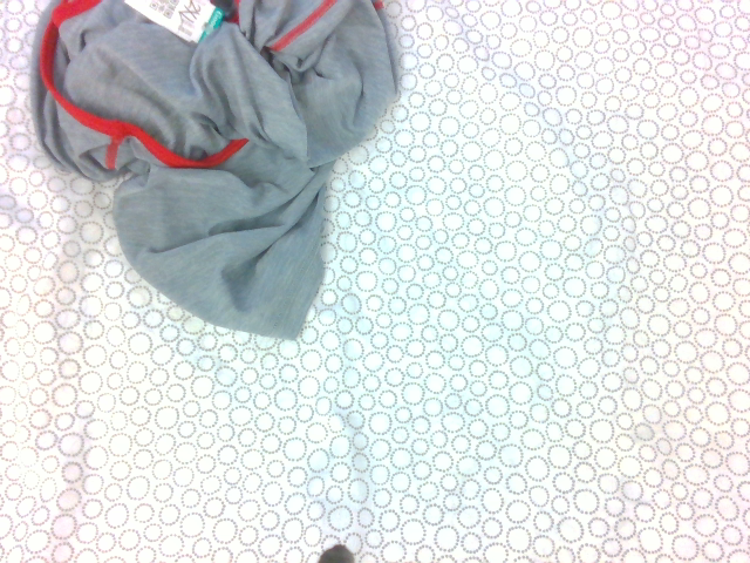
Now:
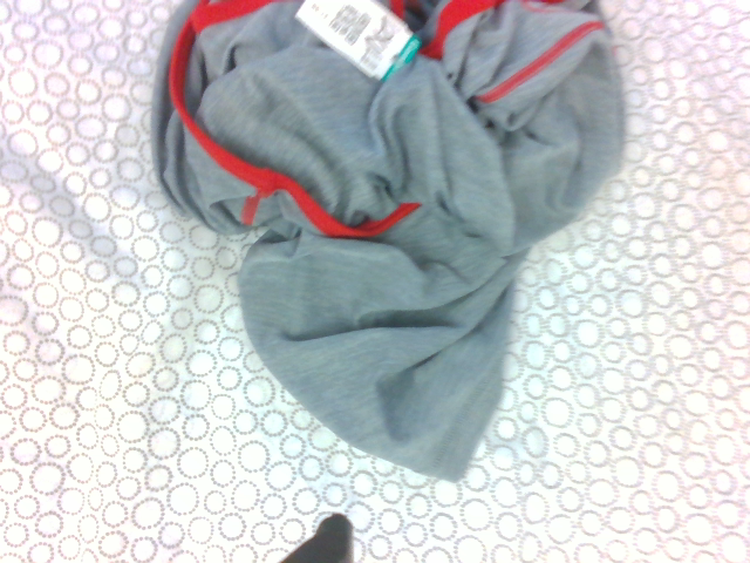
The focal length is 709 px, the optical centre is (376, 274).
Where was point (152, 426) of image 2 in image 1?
[59, 330]
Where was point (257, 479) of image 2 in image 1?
[144, 359]
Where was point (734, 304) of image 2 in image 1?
[489, 185]
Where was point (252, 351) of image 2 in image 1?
[130, 268]
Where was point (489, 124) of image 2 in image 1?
[285, 68]
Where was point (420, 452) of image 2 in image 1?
[261, 318]
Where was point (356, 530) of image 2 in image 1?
[224, 386]
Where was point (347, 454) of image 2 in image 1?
[213, 334]
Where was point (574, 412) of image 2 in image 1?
[379, 279]
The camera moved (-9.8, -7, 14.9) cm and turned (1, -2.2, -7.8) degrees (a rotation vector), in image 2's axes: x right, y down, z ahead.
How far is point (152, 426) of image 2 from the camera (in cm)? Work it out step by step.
Same point in image 1: (59, 330)
Lens distortion: small
With the camera's turn undone = (59, 330) rotated by (-1, 2.2, 7.8) degrees = (85, 300)
Shift in y = 300 - 426 = -126 px
Pixels from centre = 300 - 274 = 26 px
Depth = (focal length * move down - pixels from centre * move ahead) / shift = (709 * (-7) - 26 * 14.9) / (-126) = (-4963 - 387.4) / (-126) = -5350.4 / (-126) = 42.5 cm
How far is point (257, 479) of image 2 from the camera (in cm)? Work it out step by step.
Same point in image 1: (144, 359)
Lens distortion: small
With the camera's turn undone = (144, 359) rotated by (-1, 2.2, 7.8) degrees = (163, 340)
Shift in y = 340 - 479 = -139 px
Pixels from centre = 340 - 274 = 66 px
Depth = (focal length * move down - pixels from centre * move ahead) / shift = (709 * (-7) - 66 * 14.9) / (-139) = (-4963 - 983.4) / (-139) = -5946.4 / (-139) = 42.8 cm
